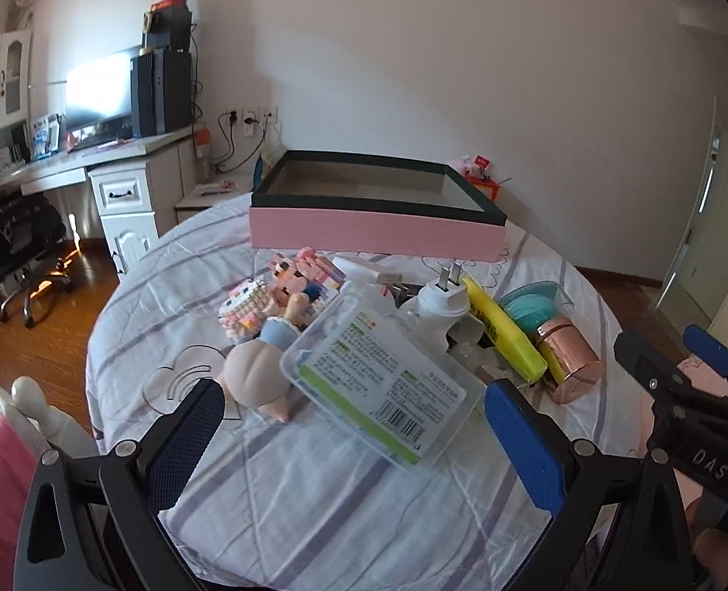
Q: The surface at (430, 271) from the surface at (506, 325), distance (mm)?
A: 122 mm
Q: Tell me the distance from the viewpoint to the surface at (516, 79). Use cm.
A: 119.3 cm
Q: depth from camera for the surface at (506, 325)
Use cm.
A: 21.2 cm
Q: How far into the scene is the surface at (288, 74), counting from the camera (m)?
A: 1.143 m
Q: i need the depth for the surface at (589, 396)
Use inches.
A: 7.6 in
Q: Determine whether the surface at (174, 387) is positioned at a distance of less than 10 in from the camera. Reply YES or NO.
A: YES
